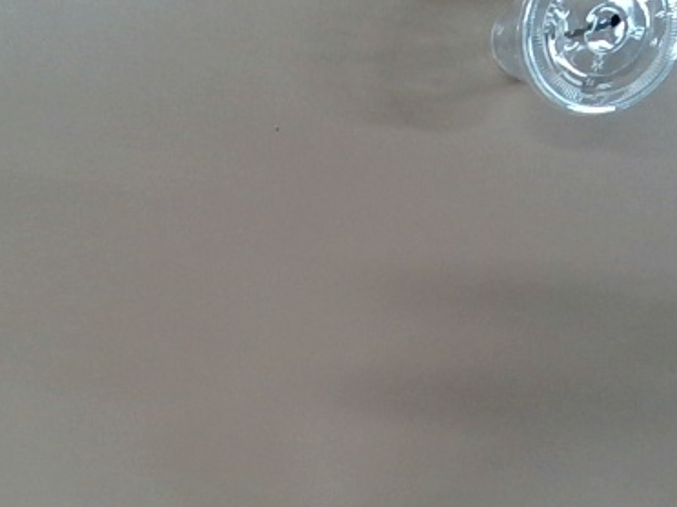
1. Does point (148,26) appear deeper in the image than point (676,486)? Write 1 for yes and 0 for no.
0
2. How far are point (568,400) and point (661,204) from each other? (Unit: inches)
7.6
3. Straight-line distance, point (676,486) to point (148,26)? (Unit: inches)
25.2
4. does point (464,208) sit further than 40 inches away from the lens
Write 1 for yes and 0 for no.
0
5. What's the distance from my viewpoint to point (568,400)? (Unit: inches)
25.8
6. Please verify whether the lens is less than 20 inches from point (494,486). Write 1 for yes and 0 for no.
0
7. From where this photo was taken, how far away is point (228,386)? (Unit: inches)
24.8
